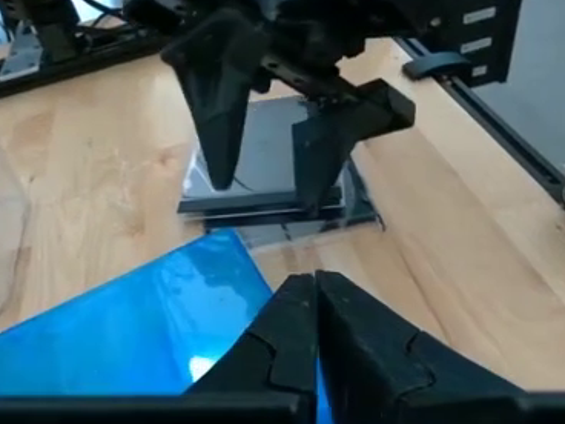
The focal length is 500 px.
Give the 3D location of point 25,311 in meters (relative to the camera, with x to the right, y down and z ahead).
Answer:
(-0.181, 0.069, 0.342)

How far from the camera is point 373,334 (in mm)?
75

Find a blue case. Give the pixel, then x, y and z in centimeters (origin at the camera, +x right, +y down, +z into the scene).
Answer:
[135, 338], at (-8.1, 6.9, 27.1)

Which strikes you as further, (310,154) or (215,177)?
(310,154)

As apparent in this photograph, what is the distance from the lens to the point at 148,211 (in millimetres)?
397

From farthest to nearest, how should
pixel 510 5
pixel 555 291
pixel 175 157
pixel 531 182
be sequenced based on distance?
pixel 510 5, pixel 175 157, pixel 531 182, pixel 555 291

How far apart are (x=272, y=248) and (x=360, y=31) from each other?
153mm

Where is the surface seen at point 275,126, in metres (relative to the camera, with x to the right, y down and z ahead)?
(-0.006, -0.073, 0.423)

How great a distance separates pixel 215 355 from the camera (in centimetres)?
25.7

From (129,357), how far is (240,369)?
8.73 inches

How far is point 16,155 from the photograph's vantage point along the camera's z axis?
1.599 feet

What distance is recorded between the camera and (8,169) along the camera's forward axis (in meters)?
0.469

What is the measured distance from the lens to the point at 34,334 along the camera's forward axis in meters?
0.284

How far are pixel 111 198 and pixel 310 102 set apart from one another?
20.1 cm

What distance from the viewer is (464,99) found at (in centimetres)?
44.0

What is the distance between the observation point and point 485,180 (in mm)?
360

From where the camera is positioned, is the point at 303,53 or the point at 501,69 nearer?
the point at 303,53

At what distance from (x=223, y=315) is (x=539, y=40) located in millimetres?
2211
